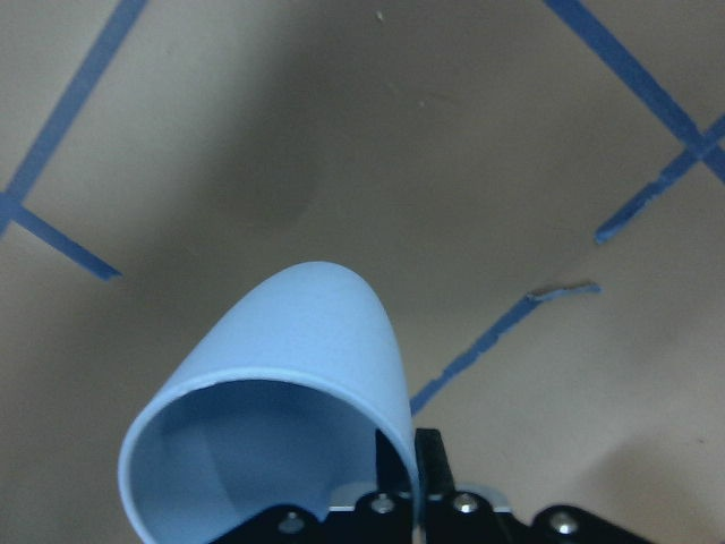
Of the spot at (212, 371) and the spot at (401, 193), the one farther from the camera is the spot at (401, 193).
The distance from the spot at (488, 294) to the spot at (325, 68) is 14 cm.
Measured from the camera, the farther of the spot at (155, 479) and the spot at (325, 68) is the spot at (325, 68).
The direct distance between the spot at (579, 161) and the spot at (212, 371) works out to 20 cm.
The depth of the spot at (488, 294) is 28 cm.
